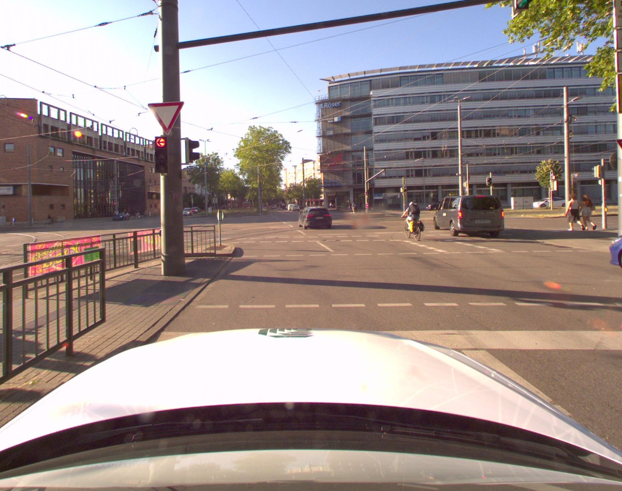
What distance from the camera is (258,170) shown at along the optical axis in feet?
229

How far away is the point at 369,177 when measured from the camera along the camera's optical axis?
2383 inches

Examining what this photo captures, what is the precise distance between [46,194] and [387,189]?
62426mm

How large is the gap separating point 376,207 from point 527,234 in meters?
47.3

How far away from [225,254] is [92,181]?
64657 millimetres

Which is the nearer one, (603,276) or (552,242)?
(603,276)

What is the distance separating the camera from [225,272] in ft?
25.5

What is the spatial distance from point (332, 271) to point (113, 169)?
6303 cm

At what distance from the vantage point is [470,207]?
578 inches

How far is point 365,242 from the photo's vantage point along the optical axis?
1362 centimetres

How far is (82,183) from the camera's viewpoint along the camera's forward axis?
57.8 meters

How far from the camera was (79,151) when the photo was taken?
5712cm

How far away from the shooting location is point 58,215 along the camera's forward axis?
175 ft

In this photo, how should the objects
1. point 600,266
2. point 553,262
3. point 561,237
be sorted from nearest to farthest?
point 600,266, point 553,262, point 561,237

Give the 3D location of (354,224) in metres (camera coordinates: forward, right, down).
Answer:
(24.87, 3.14, -1.64)

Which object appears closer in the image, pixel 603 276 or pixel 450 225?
pixel 603 276

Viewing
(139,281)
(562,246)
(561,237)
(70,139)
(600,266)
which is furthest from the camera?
(70,139)

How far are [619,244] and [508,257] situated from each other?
92.1 inches

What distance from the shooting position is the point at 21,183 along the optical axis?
47852mm

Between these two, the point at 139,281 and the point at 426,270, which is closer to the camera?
the point at 139,281

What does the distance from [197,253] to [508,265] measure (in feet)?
27.4

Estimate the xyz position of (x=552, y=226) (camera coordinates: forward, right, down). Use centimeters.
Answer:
(1996, 1360, -119)

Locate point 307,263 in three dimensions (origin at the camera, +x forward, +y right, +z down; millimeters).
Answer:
(8746, -114, 450)
